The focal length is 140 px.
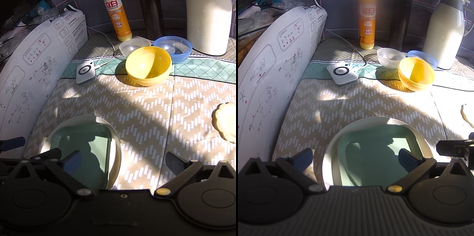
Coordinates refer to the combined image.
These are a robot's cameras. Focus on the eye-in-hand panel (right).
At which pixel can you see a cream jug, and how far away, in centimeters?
[444,34], 32.3 centimeters

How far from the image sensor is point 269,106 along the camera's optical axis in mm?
237

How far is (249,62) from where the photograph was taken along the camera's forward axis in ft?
0.456

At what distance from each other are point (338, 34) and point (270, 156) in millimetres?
519

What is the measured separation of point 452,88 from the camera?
0.353 meters

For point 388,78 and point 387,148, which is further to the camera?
point 388,78

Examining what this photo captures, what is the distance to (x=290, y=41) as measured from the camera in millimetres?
242

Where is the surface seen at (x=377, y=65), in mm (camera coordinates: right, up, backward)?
(68, 163, -395)

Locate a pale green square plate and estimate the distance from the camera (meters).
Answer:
(371, 155), 0.226 meters

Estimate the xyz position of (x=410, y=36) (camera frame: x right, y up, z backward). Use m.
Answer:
(0.244, 0.359, -0.484)

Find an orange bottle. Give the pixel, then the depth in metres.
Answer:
(367, 23), 0.379 metres

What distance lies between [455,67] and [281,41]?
2.089 feet

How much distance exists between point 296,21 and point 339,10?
269 mm

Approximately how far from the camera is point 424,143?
0.223 m

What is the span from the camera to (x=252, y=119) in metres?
0.174

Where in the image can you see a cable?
(357,51)

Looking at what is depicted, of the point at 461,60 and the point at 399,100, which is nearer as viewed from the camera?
the point at 399,100

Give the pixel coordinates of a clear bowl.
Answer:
(387, 56)

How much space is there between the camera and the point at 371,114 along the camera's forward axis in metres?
0.285

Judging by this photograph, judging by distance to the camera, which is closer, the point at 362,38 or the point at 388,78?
the point at 388,78

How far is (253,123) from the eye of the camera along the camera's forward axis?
178 mm

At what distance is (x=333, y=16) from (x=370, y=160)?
0.535m

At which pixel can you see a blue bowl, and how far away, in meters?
(422, 56), 0.395 meters
